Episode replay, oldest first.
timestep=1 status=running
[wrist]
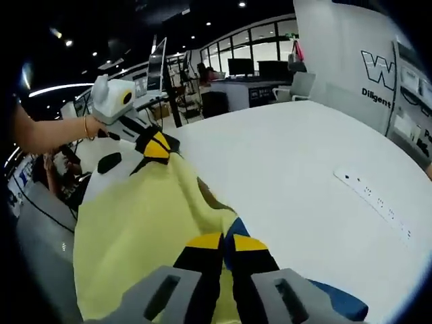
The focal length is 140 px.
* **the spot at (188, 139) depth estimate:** 16 in
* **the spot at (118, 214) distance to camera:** 8 in
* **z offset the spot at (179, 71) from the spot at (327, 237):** 91 in
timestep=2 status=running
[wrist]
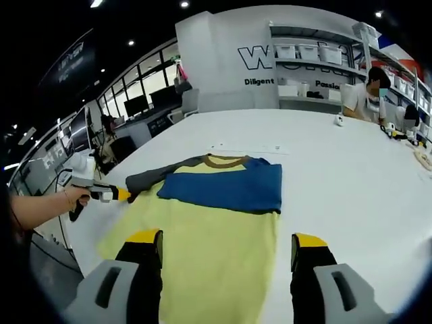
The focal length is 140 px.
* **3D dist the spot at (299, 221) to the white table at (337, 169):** 9 in
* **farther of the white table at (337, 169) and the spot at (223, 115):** the spot at (223, 115)
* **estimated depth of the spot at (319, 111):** 74 in
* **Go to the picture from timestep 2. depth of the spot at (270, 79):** 81 in
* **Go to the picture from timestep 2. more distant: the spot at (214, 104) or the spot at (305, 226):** the spot at (214, 104)
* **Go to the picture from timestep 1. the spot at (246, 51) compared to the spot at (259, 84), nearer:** the spot at (259, 84)
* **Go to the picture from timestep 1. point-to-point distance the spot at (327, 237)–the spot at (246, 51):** 187 in
